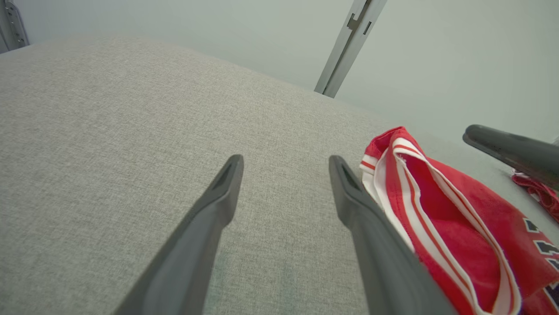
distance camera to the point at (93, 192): 150 mm.
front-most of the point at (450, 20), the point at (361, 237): The point at (361, 237).
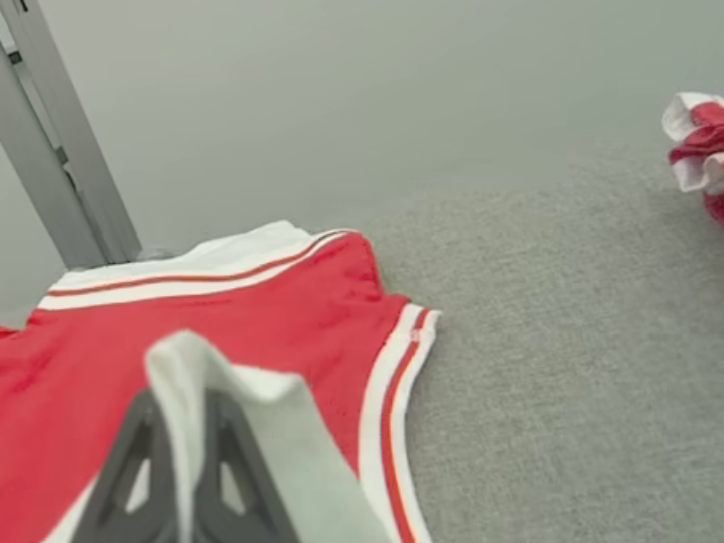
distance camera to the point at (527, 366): 279 mm.
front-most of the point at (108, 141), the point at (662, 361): The point at (662, 361).
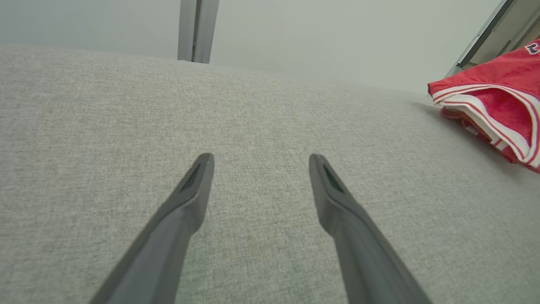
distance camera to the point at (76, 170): 121 mm.
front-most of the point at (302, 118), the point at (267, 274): The point at (267, 274).
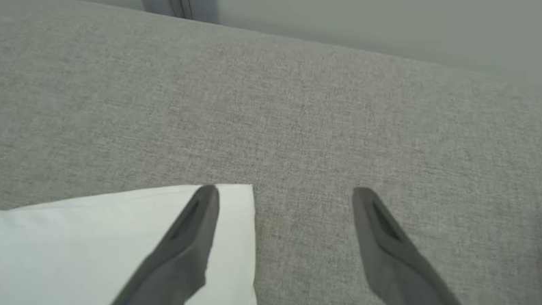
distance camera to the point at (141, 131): 170 mm.
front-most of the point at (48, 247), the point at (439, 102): The point at (48, 247).
